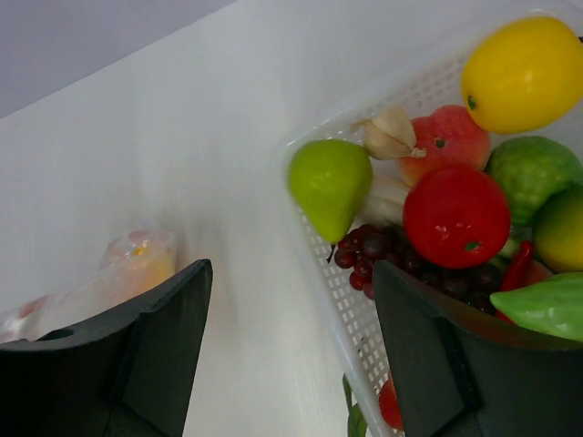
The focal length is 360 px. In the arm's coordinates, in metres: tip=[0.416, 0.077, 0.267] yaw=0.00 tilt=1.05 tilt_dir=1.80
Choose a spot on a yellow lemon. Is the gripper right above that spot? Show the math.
Yellow lemon: at (521, 74)
Spot straight below the gripper: (365, 270)
Error right in the picture: about 0.118 m
Error up in the picture: about 0.129 m
Picture right, in the arm's axes = (cos(yaw), sin(yaw)) = (cos(0.00), sin(0.00)) = (1.000, 0.000)
Picture up, in the arm's axes = (-sin(yaw), cos(yaw)) = (0.000, 1.000)
Move = error right * picture right + error up * picture up = 0.118 * (1.000, 0.000) + 0.129 * (0.000, 1.000) = (0.118, 0.129) m
New position = tip + move = (0.416, 0.077) + (0.118, 0.129) = (0.534, 0.206) m
Distance to move = sqrt(0.118^2 + 0.129^2) = 0.175 m
Lined up (within 0.02 m)? 0.175 >= 0.02, so no
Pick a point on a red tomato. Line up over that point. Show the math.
Red tomato: at (455, 214)
Spot straight below the gripper: (365, 270)
Error right in the picture: about 0.072 m
Error up in the picture: about 0.039 m
Picture right, in the arm's axes = (cos(yaw), sin(yaw)) = (cos(0.00), sin(0.00)) = (1.000, 0.000)
Picture up, in the arm's axes = (-sin(yaw), cos(yaw)) = (0.000, 1.000)
Move = error right * picture right + error up * picture up = 0.072 * (1.000, 0.000) + 0.039 * (0.000, 1.000) = (0.072, 0.039) m
New position = tip + move = (0.416, 0.077) + (0.072, 0.039) = (0.488, 0.116) m
Distance to move = sqrt(0.072^2 + 0.039^2) = 0.082 m
Already lined up (within 0.02 m)? 0.082 >= 0.02, so no
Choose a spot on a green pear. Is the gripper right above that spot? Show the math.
Green pear: at (330, 183)
Spot straight below the gripper: (365, 270)
Error right in the picture: about -0.018 m
Error up in the picture: about 0.068 m
Picture right, in the arm's axes = (cos(yaw), sin(yaw)) = (cos(0.00), sin(0.00)) = (1.000, 0.000)
Picture up, in the arm's axes = (-sin(yaw), cos(yaw)) = (0.000, 1.000)
Move = error right * picture right + error up * picture up = -0.018 * (1.000, 0.000) + 0.068 * (0.000, 1.000) = (-0.018, 0.068) m
New position = tip + move = (0.416, 0.077) + (-0.018, 0.068) = (0.398, 0.145) m
Distance to move = sqrt((-0.018)^2 + 0.068^2) = 0.070 m
Lined up (within 0.02 m)? 0.070 >= 0.02, so no
